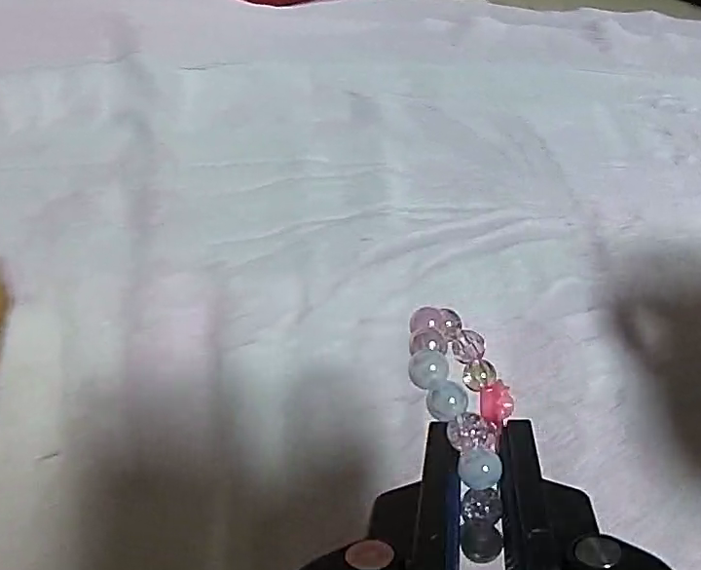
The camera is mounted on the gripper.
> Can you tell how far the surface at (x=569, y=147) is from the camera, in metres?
0.343
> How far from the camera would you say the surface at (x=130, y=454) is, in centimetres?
23.3
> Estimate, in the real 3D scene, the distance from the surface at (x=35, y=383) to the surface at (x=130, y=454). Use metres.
0.077
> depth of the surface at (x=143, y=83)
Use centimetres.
47.2
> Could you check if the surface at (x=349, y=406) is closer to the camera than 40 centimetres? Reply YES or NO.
YES
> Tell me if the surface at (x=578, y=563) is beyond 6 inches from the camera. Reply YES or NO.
NO
